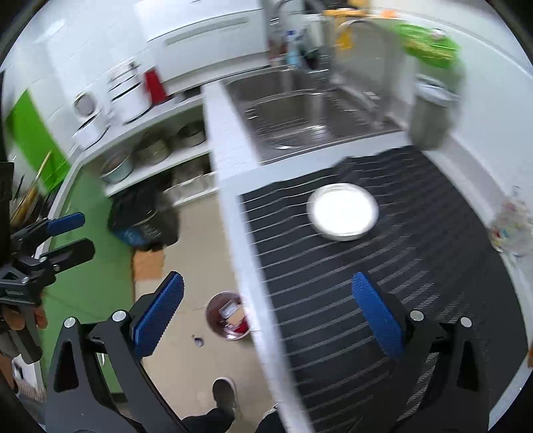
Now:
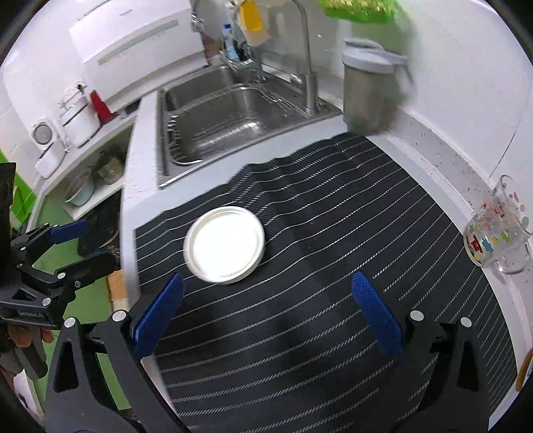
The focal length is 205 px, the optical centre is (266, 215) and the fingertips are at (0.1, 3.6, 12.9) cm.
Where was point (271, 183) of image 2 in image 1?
[367, 173]
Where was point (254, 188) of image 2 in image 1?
[357, 174]
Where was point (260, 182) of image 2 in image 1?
[359, 171]
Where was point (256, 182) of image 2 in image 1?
[355, 170]
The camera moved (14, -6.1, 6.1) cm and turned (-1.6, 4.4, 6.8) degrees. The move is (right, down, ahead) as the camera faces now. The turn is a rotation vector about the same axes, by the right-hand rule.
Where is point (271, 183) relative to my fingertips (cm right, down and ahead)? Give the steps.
In image 1: (367, 173)
Lens distortion: too large to triangulate
Estimated depth ≈ 28.4 cm
Right of the camera ≈ 0.7 cm
Down from the camera ≈ -4.6 cm
From the fingertips = (right, down, depth) - fingertips = (0.7, -4.6, 28.4) - (0.1, 3.6, 12.9) = (0.6, -8.2, 15.5) cm
Would the fingertips close on that exact spot? no
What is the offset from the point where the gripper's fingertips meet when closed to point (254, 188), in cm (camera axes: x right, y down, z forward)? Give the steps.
In image 1: (357, 174)
Lens distortion: too large to triangulate
Estimated depth ≈ 27.6 cm
Right of the camera = (x - centre x) × depth / focal length = (254 - 266) × 27.6 / 205 = -1.6 cm
Down from the camera = (y - centre y) × depth / focal length = (188 - 215) × 27.6 / 205 = -3.6 cm
From the fingertips = (right, down, depth) - fingertips = (-1.6, -3.6, 27.6) - (0.1, 3.6, 12.9) = (-1.7, -7.2, 14.7) cm
Would the fingertips close on that exact spot? no
